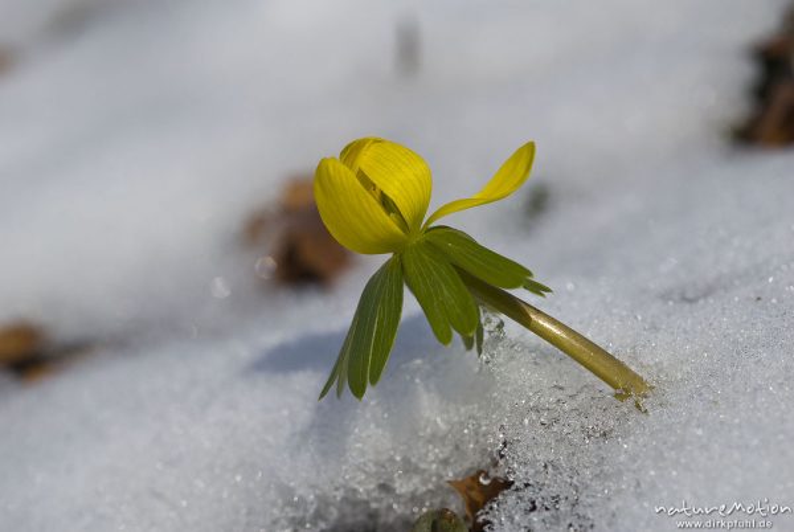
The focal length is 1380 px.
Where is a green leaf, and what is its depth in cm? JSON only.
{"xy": [369, 332], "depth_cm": 19.4}
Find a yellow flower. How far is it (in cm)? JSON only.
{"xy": [433, 265], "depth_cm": 19.5}
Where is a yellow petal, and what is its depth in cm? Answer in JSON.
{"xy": [495, 184], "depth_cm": 19.2}
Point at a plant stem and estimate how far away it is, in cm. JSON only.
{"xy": [561, 339], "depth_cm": 19.8}
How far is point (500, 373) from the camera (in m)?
0.221
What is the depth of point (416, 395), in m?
0.232
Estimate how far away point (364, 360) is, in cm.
19.3
